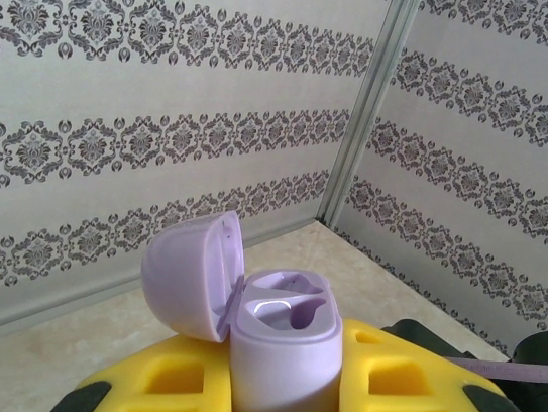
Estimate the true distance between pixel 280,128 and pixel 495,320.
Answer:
507 mm
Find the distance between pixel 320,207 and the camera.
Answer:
892 mm
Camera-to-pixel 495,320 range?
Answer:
694 mm
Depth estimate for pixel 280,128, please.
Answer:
660 mm
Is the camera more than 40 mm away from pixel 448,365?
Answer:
yes
